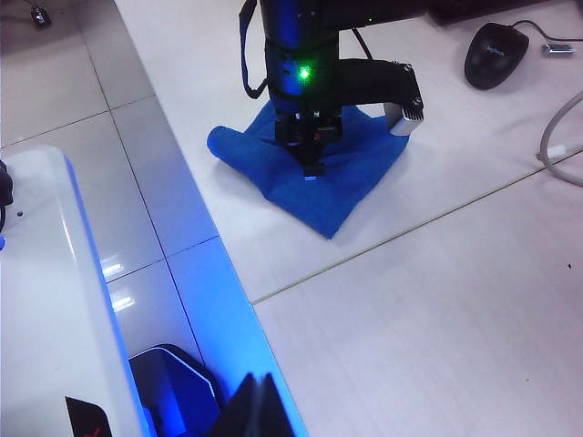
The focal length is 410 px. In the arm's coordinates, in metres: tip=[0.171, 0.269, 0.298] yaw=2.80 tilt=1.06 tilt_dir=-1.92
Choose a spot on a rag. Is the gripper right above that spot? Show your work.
Rag: pixel (342, 195)
Going straight down, the gripper lands at: (280, 429)
Error right in the picture ≈ 0.054 m
Error up in the picture ≈ 0.211 m
Picture right, in the arm's axes = (cos(yaw), sin(yaw)) = (cos(2.80), sin(2.80)) = (-0.942, 0.335)
Picture up, in the arm's axes = (-sin(yaw), cos(yaw)) = (-0.335, -0.942)
Move = error right × picture right + error up × picture up = 0.054 × (-0.942, 0.335) + 0.211 × (-0.335, -0.942) = (-0.122, -0.181) m
Goal = tip + move = (0.171, 0.269) + (-0.122, -0.181) = (0.049, 0.088) m
Distance to move = √((-0.122)² + (-0.181)²) = 0.218 m
Lined up (within 0.02 m)? 0.218 ≥ 0.02, so no
